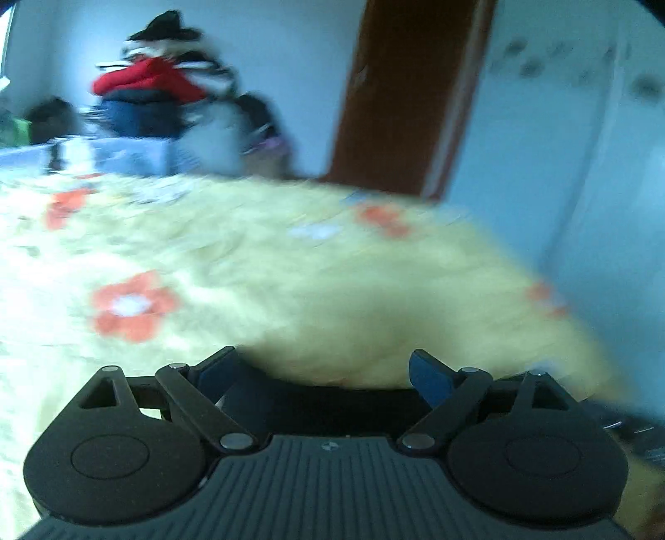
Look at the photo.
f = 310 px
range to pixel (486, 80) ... 107.0 cm
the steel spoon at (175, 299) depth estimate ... not found
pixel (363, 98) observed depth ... 208.5 cm
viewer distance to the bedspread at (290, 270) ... 36.6 cm
